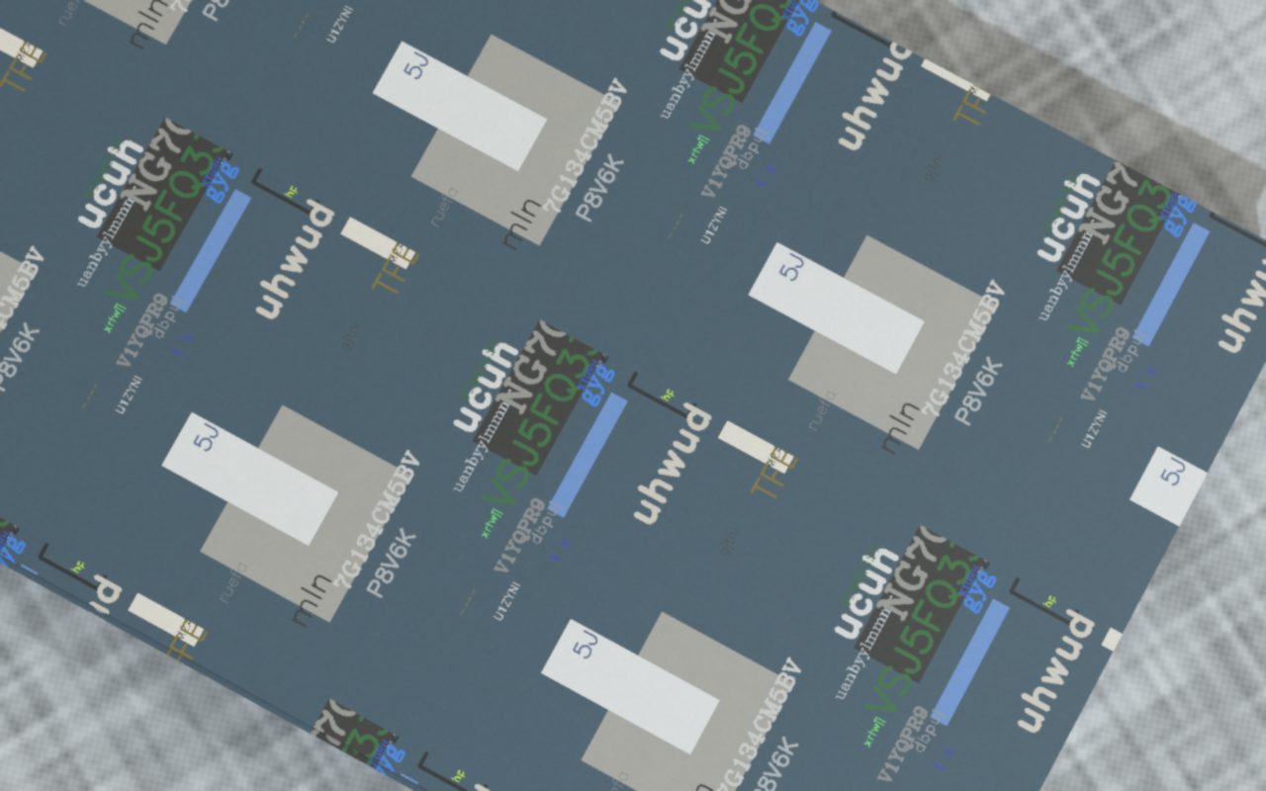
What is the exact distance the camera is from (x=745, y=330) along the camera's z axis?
0.481 meters

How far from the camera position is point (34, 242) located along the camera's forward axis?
0.482 metres

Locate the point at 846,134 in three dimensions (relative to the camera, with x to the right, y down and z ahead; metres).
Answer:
(0.029, -0.036, 0.484)

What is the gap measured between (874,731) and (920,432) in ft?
0.133

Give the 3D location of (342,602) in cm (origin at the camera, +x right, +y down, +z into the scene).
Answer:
(-3.9, 2.8, 47.6)

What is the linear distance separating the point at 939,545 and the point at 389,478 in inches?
2.93

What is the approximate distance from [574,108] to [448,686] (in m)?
0.081

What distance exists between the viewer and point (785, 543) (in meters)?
0.477

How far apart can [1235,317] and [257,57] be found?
13.8 centimetres

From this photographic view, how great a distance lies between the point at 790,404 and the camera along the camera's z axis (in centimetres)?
47.9

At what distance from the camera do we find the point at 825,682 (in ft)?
1.556

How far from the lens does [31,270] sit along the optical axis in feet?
1.580

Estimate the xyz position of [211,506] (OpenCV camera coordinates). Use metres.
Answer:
(-0.057, 0.015, 0.477)

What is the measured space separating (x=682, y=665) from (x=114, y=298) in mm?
92

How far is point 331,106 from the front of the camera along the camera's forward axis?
1.590 ft

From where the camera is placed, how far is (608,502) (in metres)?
0.478

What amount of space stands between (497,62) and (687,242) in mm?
36

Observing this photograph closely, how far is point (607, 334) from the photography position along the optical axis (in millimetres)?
481
